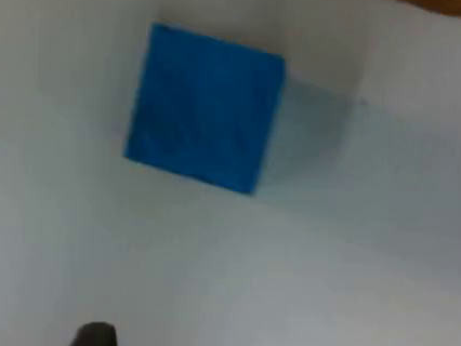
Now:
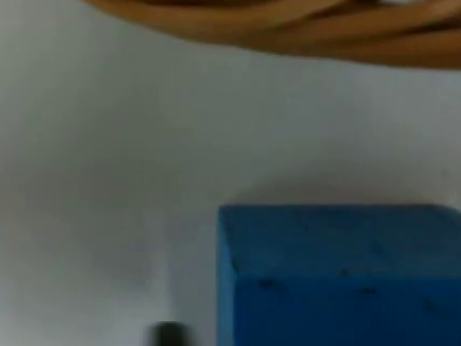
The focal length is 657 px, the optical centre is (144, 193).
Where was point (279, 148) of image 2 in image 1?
[218, 23]
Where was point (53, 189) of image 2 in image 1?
[106, 15]
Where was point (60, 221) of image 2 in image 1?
[105, 32]
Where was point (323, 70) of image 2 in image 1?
out of view
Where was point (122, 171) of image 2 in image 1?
[142, 15]
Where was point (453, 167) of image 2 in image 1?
[297, 54]
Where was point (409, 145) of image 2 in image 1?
[279, 37]
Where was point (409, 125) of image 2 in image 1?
[282, 28]
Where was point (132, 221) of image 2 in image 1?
[139, 41]
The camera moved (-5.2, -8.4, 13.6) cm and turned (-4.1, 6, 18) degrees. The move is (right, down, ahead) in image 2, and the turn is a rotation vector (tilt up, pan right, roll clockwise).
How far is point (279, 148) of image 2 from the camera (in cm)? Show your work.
Same point in image 1: (218, 23)
Lens distortion: small
Without the rotation = (218, 23) rotated by (4.1, -6, -18) degrees = (86, -31)
Disparity in x = 86 - 279 = -193 px
Pixels from centre = 86 - 144 = -58 px
Depth = (focal length * move right - pixels from centre * move ahead) / disparity = (657 * (-5.2) - (-58) * 13.6) / (-193) = (-3416.4 - (-788.8)) / (-193) = -2627.6 / (-193) = 13.6 cm
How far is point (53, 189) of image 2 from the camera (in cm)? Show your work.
Same point in image 1: (106, 15)
Lens distortion: small
Without the rotation = (106, 15) rotated by (4.1, -6, -18) degrees = (-27, -7)
Disparity in y = -7 - 189 = -196 px
Pixels from centre = -7 - 193 = -200 px
Depth = (focal length * move down - pixels from centre * move ahead) / disparity = (657 * (-8.4) - (-200) * 13.6) / (-196) = (-5518.8 - (-2720)) / (-196) = -2798.8 / (-196) = 14.3 cm
